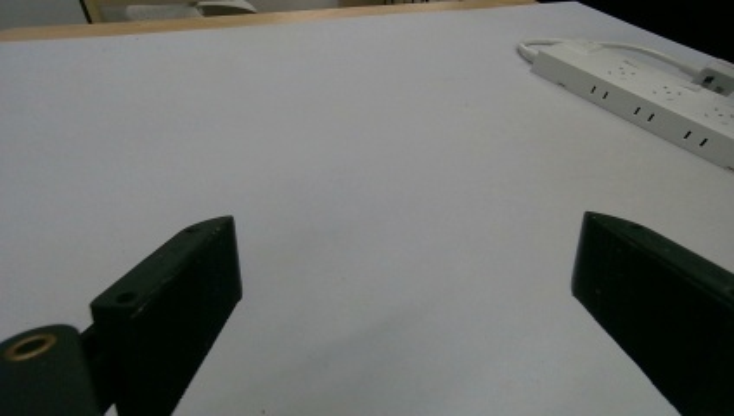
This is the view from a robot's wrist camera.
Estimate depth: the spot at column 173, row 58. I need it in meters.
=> 0.333
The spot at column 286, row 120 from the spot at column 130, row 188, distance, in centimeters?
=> 11.5
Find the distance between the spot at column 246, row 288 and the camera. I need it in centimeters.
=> 17.8
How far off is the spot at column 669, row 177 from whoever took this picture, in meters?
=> 0.285
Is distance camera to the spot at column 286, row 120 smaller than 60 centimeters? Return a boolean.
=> True
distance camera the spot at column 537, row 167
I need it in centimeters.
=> 27.6
